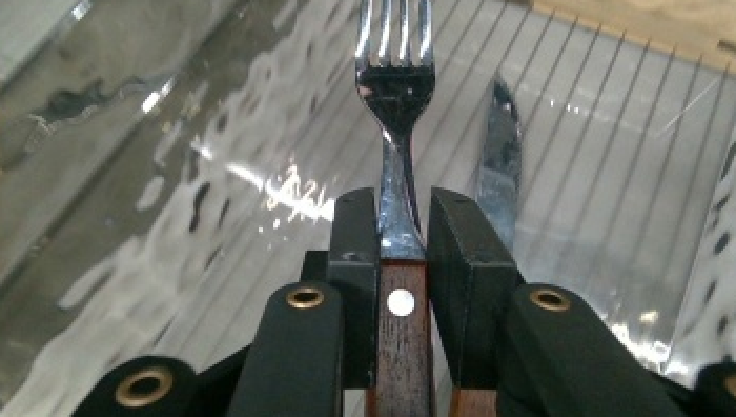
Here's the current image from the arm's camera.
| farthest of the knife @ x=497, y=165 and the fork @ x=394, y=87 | The knife |
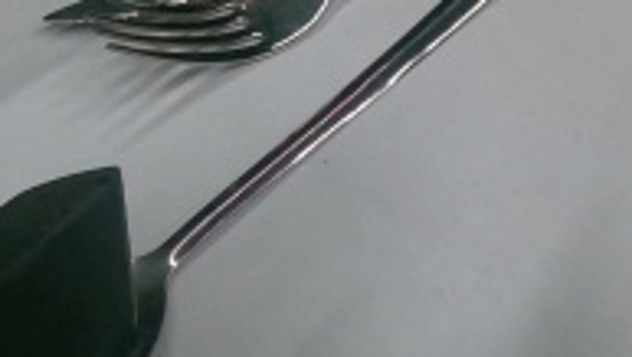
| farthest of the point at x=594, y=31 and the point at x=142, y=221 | The point at x=594, y=31 |
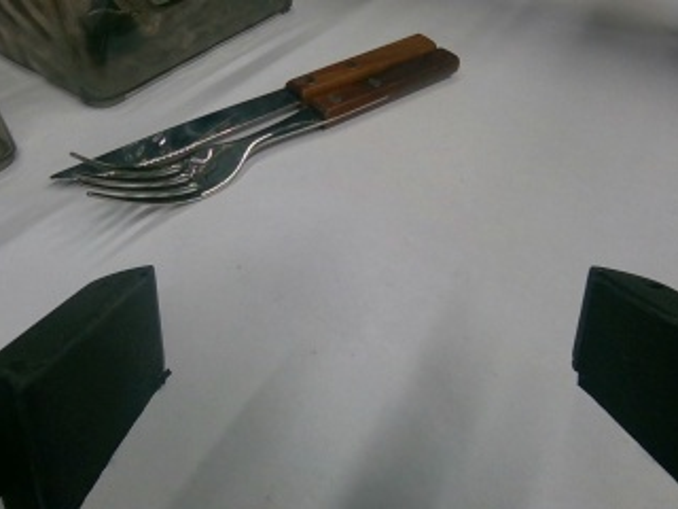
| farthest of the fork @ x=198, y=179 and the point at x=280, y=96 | The point at x=280, y=96 |
